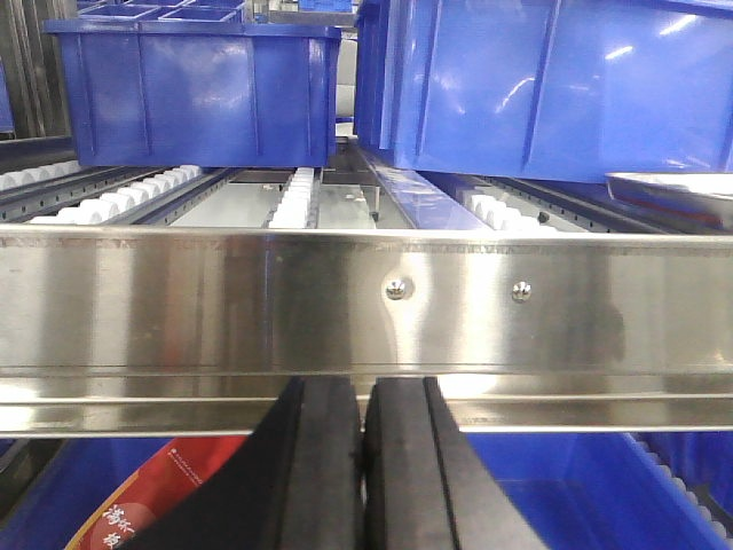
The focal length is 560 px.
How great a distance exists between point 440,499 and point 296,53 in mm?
671

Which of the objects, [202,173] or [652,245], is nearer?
[652,245]

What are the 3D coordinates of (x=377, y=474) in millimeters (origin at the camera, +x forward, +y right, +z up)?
(79, 3, -31)

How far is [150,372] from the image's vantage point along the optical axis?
252 millimetres

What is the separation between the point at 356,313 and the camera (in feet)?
0.816

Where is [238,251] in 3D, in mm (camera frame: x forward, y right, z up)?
(237, -48, -1)

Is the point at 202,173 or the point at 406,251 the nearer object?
the point at 406,251

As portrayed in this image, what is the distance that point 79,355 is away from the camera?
0.248 metres

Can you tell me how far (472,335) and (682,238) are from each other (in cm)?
10.4

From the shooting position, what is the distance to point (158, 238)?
234mm

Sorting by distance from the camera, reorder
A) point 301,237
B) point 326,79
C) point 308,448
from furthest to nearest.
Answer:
point 326,79 → point 301,237 → point 308,448

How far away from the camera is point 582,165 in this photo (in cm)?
53.0

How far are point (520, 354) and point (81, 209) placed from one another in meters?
0.339

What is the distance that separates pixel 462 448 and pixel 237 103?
2.198 ft

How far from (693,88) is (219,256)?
0.475 meters

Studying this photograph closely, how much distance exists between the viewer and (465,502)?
7.2 centimetres

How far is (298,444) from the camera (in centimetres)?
8.4

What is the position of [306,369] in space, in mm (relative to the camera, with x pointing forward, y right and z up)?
(252, -21, -53)

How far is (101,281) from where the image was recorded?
239 mm

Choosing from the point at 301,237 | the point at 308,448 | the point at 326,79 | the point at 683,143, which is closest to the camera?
the point at 308,448

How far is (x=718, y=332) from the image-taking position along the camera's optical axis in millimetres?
272

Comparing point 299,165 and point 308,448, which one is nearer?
point 308,448

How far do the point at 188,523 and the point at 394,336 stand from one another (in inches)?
7.46
